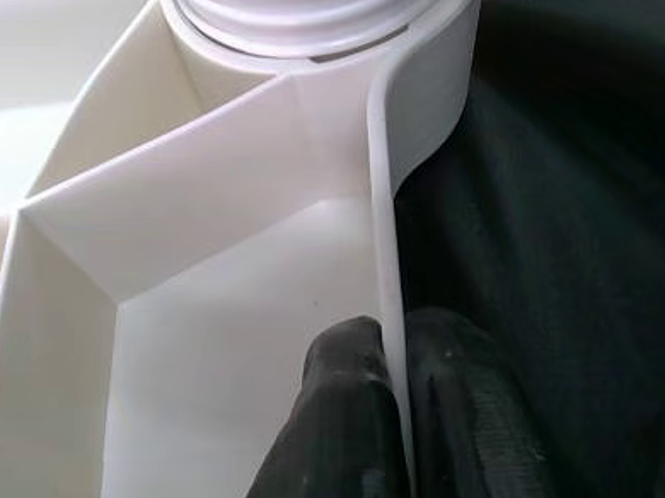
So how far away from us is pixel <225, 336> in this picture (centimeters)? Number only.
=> 14
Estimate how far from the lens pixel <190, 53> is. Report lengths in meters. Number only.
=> 0.14
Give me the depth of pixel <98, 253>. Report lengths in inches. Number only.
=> 6
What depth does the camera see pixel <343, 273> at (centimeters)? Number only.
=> 14
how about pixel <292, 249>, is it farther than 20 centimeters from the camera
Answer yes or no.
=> No.
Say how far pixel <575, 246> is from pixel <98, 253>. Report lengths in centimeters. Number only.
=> 10
